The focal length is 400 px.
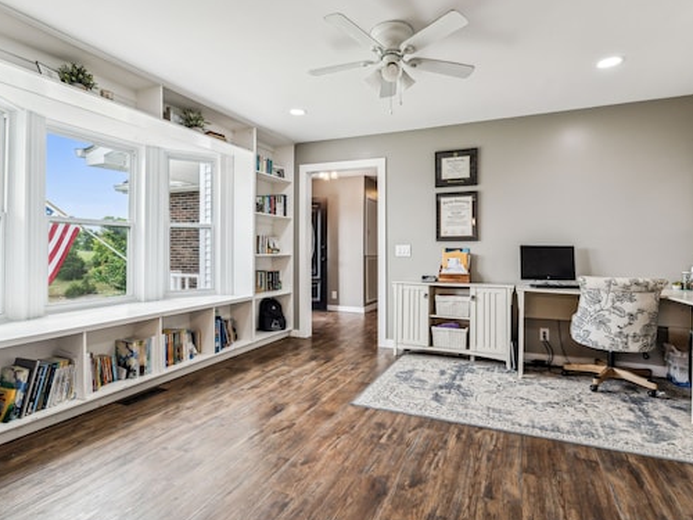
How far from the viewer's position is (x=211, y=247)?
169 inches

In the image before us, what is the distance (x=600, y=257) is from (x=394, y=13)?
2.90 m

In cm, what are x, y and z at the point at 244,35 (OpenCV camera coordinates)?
(-63, -139, 250)

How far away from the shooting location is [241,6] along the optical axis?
2213mm

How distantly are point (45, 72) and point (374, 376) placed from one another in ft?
10.5

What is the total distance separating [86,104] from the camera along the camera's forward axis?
8.97 feet

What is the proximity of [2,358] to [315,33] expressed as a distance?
2773 millimetres

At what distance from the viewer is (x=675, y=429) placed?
2.44 m

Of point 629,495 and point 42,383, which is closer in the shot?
point 629,495

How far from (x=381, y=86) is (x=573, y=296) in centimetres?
241

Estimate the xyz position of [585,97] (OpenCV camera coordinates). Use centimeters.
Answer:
(208, -141, 350)

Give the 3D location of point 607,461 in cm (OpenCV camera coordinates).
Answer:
(134, 103, 208)

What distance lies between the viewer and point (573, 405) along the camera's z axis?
2.82 meters

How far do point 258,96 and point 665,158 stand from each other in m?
3.61

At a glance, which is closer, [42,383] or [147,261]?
[42,383]

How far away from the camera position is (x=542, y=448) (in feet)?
7.28

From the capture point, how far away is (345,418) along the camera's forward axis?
2.62 meters

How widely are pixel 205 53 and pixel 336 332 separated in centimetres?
365

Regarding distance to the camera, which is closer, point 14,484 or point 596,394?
point 14,484

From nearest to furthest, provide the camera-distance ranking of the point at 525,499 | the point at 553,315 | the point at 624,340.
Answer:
the point at 525,499
the point at 624,340
the point at 553,315

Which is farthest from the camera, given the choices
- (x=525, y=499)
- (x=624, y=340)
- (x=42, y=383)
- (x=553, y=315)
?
(x=553, y=315)

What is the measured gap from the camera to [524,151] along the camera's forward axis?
13.1ft

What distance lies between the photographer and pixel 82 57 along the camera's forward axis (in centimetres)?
273
